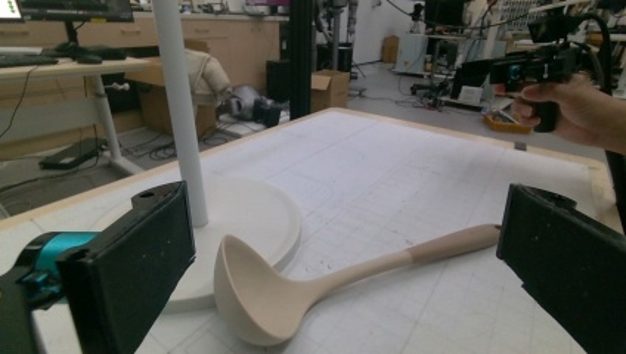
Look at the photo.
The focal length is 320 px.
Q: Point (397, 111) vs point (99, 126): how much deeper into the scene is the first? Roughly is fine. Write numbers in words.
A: Eighty-six centimetres
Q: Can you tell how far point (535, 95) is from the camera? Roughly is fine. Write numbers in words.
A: Thirty-eight centimetres
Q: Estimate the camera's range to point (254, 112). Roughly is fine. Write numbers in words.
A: Two hundred sixty-two centimetres
